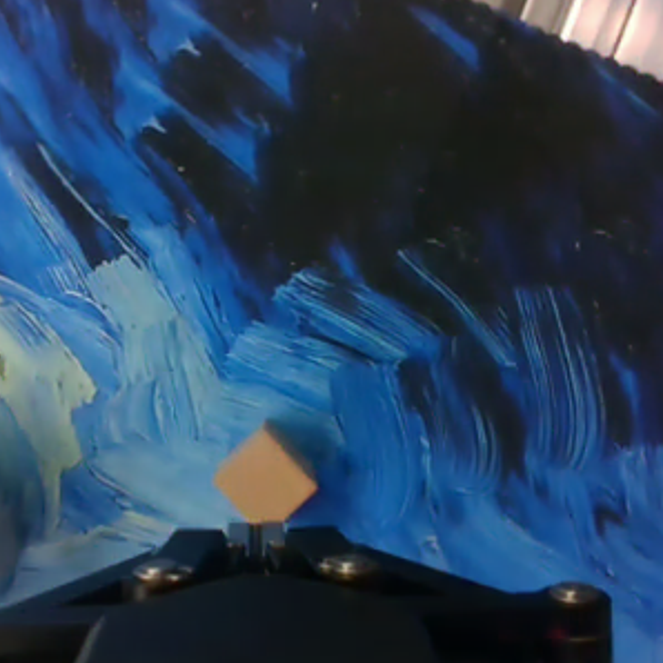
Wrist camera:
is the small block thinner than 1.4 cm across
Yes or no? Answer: no
